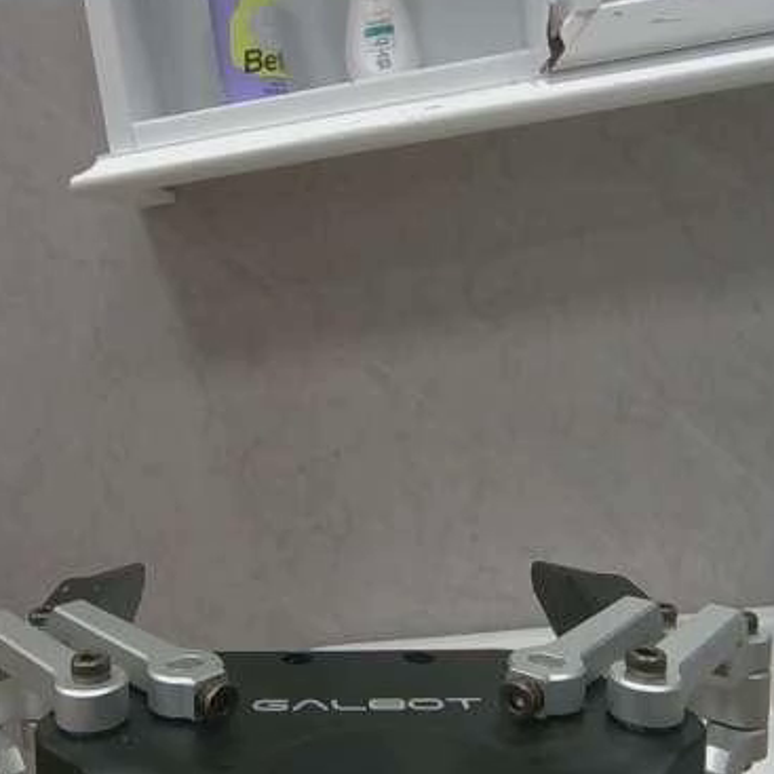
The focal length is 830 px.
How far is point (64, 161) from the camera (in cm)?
62.8
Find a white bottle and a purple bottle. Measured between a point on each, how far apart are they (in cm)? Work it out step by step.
White bottle: at (380, 45), depth ≈ 53.9 cm
Purple bottle: at (254, 70), depth ≈ 53.5 cm
Offset in the image plane ≈ 8.5 cm
Depth offset = 53.9 − 53.5 = 0.4 cm
Straight-line distance = √(offset in the image plane² + depth offset²) = √(8.5² + 0.4²) = 8.5 cm
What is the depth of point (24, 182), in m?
0.648
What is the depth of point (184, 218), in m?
0.631
